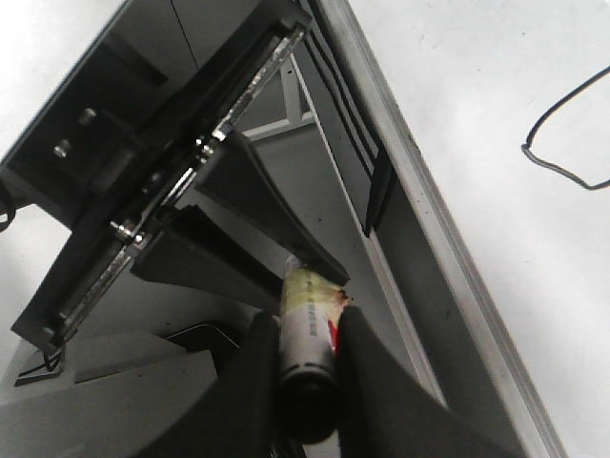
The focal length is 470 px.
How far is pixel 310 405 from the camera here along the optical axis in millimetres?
92

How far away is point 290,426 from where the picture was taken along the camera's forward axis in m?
0.09

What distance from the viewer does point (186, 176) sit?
0.16 metres

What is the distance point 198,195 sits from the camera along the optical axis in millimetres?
183

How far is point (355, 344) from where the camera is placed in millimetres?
93

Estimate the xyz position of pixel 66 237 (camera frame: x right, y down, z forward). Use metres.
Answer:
(-0.209, 0.016, 0.406)

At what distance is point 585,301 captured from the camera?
8.46 inches

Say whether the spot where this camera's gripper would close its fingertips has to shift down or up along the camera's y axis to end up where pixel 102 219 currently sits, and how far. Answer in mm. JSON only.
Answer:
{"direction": "up", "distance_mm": 32}

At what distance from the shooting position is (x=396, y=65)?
301 millimetres

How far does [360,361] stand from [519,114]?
196mm

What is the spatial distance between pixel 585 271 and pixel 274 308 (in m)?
0.15

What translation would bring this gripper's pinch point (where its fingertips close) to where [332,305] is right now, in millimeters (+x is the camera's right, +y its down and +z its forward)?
(6, -8, 13)

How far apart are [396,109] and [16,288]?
33.9 centimetres

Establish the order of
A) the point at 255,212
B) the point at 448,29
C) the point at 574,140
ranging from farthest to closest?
1. the point at 448,29
2. the point at 574,140
3. the point at 255,212

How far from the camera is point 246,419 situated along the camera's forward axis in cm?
6.9

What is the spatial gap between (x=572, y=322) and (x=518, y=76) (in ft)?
0.40

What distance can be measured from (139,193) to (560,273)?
0.19 metres

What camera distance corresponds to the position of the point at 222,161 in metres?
0.15

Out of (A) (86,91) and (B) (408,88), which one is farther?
(B) (408,88)

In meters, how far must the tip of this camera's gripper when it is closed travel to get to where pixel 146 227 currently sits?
0.08

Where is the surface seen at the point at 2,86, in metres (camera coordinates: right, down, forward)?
(-0.066, -0.029, 0.102)

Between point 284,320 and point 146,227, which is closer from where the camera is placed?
point 284,320

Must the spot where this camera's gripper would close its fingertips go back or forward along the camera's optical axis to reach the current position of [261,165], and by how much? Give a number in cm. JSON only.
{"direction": "forward", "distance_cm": 4.3}

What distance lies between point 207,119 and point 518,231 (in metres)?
0.17

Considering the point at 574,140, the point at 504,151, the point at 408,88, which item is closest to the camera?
the point at 574,140

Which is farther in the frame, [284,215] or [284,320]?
[284,215]

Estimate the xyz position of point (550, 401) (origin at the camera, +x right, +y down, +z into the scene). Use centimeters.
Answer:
(11.7, 8.8, 22.7)
